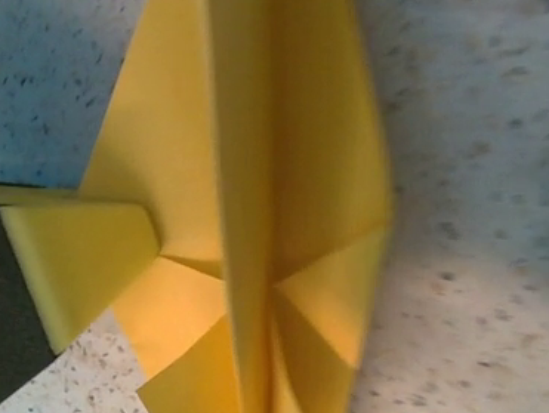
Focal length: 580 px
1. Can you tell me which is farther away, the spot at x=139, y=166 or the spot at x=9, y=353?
The spot at x=139, y=166
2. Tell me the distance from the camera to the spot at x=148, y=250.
Approximately 15.2 centimeters
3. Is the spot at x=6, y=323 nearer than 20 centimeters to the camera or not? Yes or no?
Yes
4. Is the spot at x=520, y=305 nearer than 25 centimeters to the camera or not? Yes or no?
Yes
